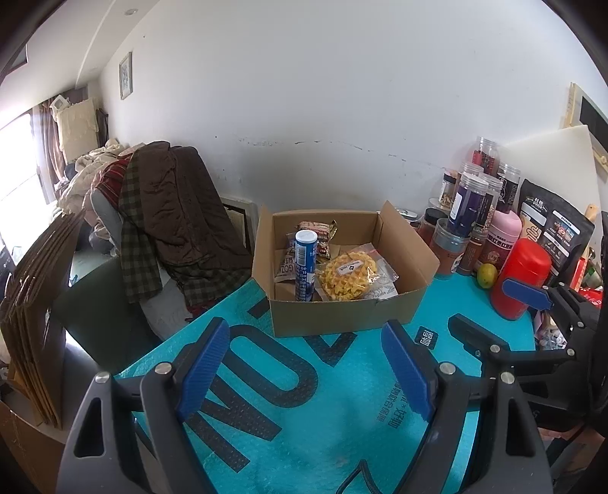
Give me the depth of the blue tube at (305, 266).
Answer: 0.313 m
Along the viewing direction, how far away is the surface at (303, 104)?
Answer: 0.607 m
Work out whether the open cardboard box at (334, 315) or the surface at (207, 152) is the more distant one.
Answer: The surface at (207, 152)
does the camera sit more than 0.2 m from the surface at (373, 116)
Answer: Yes
I need to know which of the surface at (396, 173) and the surface at (450, 184) is farther from the camera.
Answer: The surface at (396, 173)
